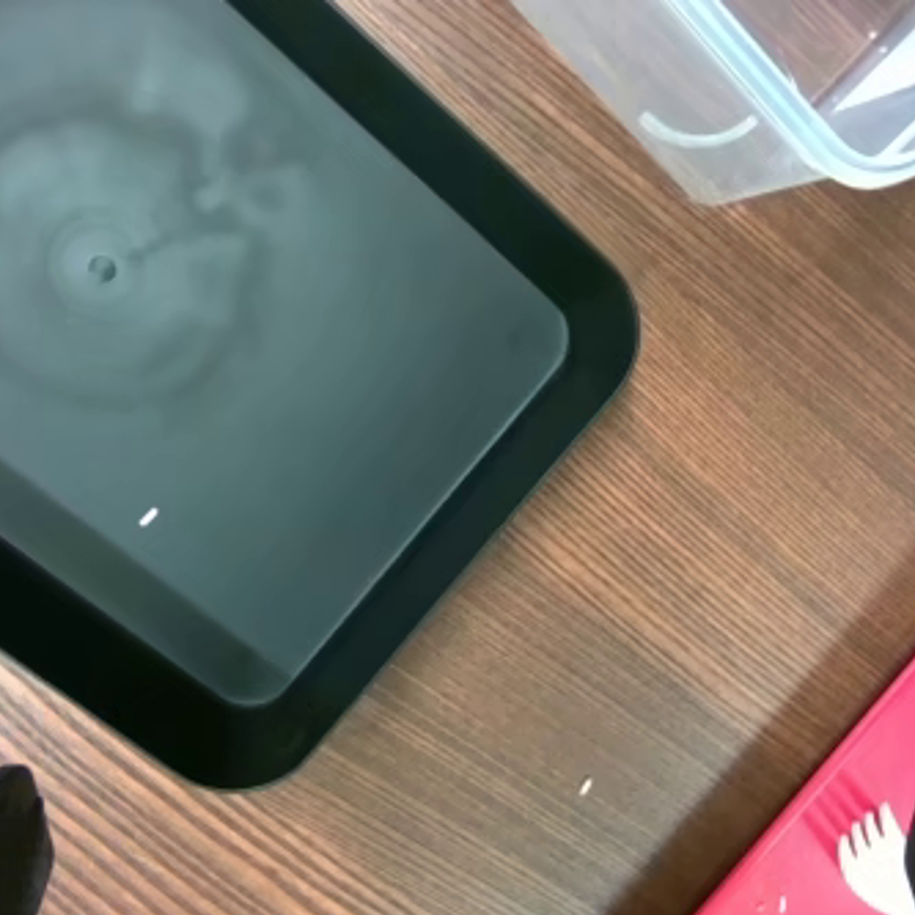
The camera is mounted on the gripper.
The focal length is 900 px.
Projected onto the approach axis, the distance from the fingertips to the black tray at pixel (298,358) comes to 19.3 cm.
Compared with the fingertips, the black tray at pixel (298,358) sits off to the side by 5.7 cm to the left.
